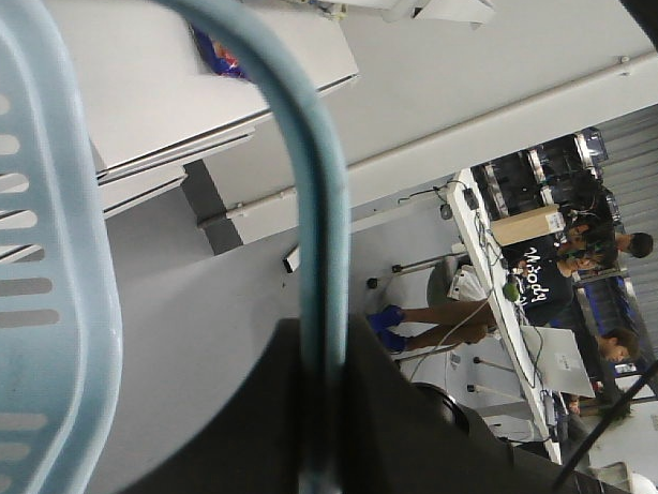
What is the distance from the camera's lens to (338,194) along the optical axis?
99 millimetres

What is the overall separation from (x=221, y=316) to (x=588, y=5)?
1.24 metres

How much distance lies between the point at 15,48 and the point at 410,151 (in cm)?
116.3

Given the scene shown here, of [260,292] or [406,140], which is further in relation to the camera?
[260,292]

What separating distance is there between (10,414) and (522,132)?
1207 millimetres

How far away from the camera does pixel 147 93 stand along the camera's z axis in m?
0.54

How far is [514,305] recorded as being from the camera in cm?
202.2

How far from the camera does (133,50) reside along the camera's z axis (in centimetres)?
53.9

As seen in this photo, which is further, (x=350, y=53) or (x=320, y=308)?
(x=350, y=53)

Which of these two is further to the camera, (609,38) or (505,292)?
(505,292)

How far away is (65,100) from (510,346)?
1.83 meters

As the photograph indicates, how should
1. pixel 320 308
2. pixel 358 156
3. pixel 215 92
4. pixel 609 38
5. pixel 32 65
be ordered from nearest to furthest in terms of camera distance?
pixel 320 308, pixel 32 65, pixel 215 92, pixel 609 38, pixel 358 156

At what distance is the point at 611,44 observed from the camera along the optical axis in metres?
1.11

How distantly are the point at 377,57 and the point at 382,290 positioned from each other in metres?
1.52

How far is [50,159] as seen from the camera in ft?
0.78

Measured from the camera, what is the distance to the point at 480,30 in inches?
45.90

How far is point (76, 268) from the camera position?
0.839 ft

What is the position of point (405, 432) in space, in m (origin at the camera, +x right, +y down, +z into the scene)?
(0.011, 0.027, 0.079)

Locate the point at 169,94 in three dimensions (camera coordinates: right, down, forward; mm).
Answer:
(-175, -168, 574)

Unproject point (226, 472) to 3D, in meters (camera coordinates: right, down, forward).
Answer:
(-0.012, 0.026, 0.064)

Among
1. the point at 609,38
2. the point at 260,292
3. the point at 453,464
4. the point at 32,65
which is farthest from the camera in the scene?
the point at 260,292

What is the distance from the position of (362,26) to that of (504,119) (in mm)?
394

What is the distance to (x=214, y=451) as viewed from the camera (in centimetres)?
6.9
